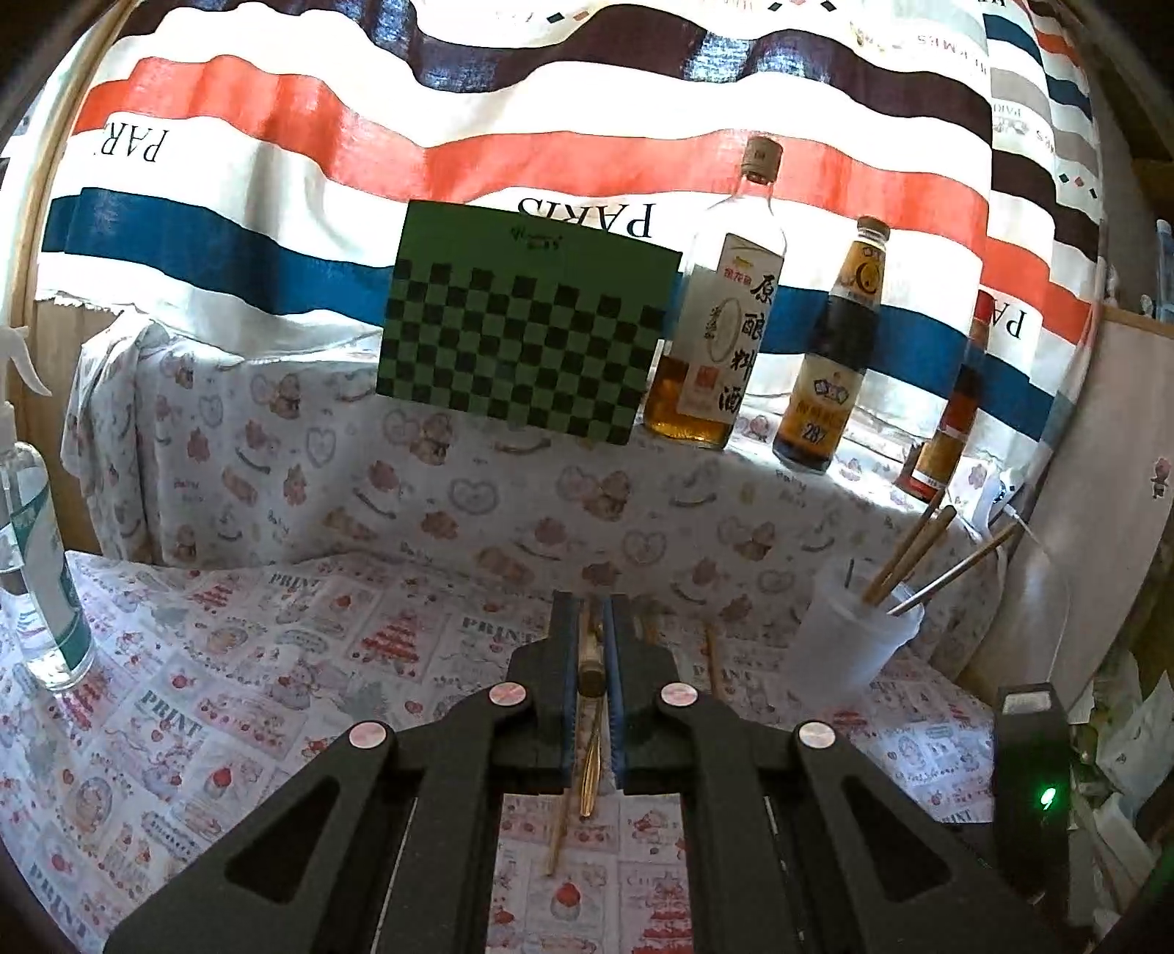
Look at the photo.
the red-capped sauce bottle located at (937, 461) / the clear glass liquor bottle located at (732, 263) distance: 322 millimetres
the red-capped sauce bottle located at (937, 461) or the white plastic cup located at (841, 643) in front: the white plastic cup
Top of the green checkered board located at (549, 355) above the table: 228 millimetres
